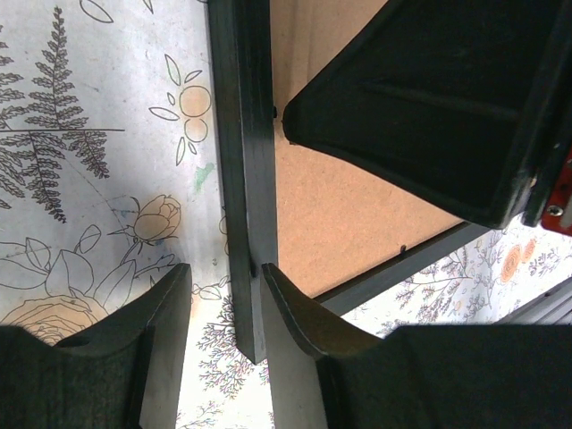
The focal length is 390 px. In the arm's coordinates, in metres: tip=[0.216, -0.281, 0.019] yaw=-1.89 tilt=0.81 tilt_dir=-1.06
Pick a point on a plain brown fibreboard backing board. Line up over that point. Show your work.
Plain brown fibreboard backing board: at (349, 218)
Where the gripper would land: (210, 257)
Gap right in the picture ≈ 0.076 m
Gap up in the picture ≈ 0.005 m
Picture right, in the arm's axes = (cos(yaw), sin(yaw)) = (cos(-1.89), sin(-1.89)) = (-0.314, -0.949)
Picture up, in the arm's axes = (-sin(yaw), cos(yaw)) = (0.949, -0.314)
Move = gap right × picture right + gap up × picture up = 0.076 × (-0.314, -0.949) + 0.005 × (0.949, -0.314) = (-0.019, -0.074) m
New position = tip + move = (0.216, -0.281) + (-0.019, -0.074) = (0.197, -0.355) m
Length of the move = √((-0.019)² + (-0.074)²) = 0.076 m
Lined up already (within 0.02 m)? 0.076 ≥ 0.02, so no
